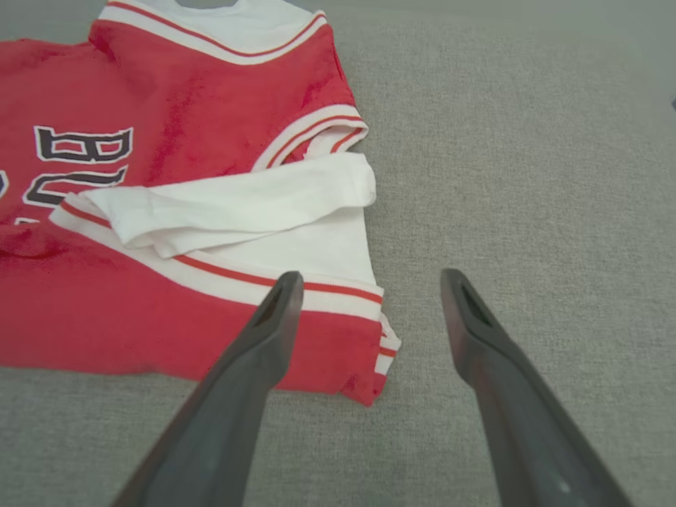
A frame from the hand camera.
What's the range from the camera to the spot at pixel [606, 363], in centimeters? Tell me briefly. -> The distance between the lens and the spot at pixel [606, 363] is 16.8 centimeters.
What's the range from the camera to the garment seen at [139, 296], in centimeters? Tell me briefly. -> The distance between the lens and the garment seen at [139, 296] is 16.6 centimeters.
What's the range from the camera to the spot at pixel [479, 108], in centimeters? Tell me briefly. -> The distance between the lens and the spot at pixel [479, 108] is 24.3 centimeters.
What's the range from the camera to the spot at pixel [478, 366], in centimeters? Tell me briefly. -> The distance between the lens and the spot at pixel [478, 366] is 7.7 centimeters.
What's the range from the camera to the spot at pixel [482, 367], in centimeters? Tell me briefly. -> The distance between the lens and the spot at pixel [482, 367] is 7.5 centimeters.
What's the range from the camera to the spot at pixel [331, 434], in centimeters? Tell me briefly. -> The distance between the lens and the spot at pixel [331, 434] is 15.3 centimeters.
